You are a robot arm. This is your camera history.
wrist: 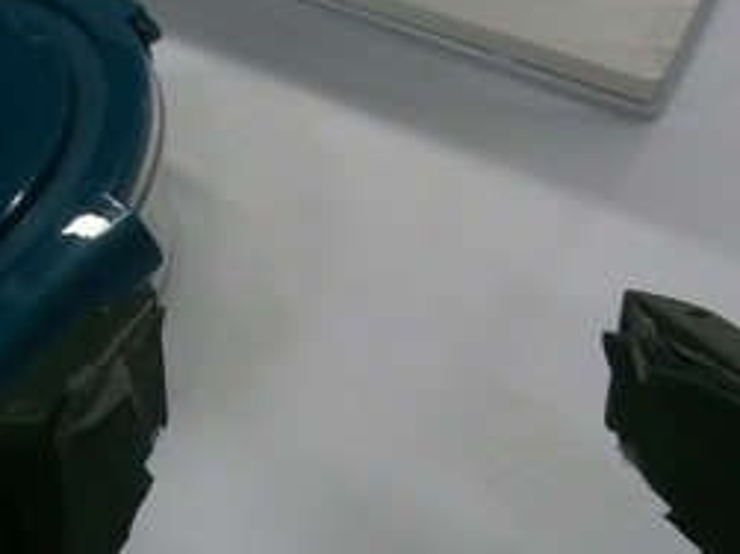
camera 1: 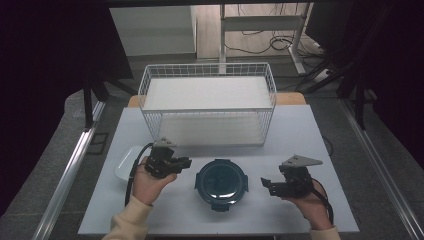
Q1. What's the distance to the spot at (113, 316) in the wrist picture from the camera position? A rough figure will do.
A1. Approximately 0.09 meters

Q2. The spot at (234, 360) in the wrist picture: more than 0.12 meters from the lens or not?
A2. Yes

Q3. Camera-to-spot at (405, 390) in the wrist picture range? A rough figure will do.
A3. Approximately 0.19 meters

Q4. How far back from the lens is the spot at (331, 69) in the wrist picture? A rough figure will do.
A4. Approximately 0.26 meters

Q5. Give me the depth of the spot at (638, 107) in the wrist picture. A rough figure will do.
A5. Approximately 0.23 meters

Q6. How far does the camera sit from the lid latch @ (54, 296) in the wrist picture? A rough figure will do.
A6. Approximately 0.13 meters

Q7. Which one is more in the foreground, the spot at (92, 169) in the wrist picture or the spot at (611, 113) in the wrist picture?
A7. The spot at (92, 169) in the wrist picture

